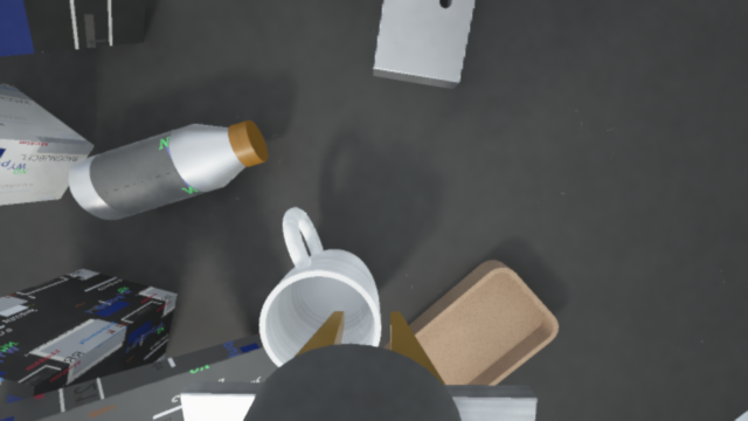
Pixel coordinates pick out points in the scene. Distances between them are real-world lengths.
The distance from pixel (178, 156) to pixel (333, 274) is 12.6 cm.
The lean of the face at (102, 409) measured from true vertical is 41 deg.
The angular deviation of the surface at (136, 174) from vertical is 86 deg.
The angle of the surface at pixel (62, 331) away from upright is 0 deg.
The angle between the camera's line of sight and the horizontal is 81 deg.
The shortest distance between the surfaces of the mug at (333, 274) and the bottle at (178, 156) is 4.0 cm.
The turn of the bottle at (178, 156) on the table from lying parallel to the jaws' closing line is 16 deg.
